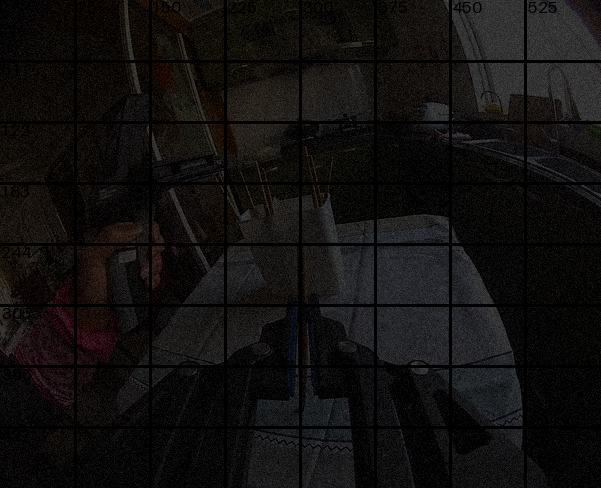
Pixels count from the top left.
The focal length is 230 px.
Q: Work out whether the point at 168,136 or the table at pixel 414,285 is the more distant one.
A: The point at 168,136, by depth.
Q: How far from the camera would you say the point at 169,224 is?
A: Maybe 1235 mm.
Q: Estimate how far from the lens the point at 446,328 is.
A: About 251 mm from the camera.
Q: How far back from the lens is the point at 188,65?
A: 1212 mm from the camera.
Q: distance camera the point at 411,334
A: Roughly 268 mm from the viewpoint.
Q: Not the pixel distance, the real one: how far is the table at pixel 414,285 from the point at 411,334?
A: Estimated: 97 mm.
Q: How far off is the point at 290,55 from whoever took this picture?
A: 1369 mm.
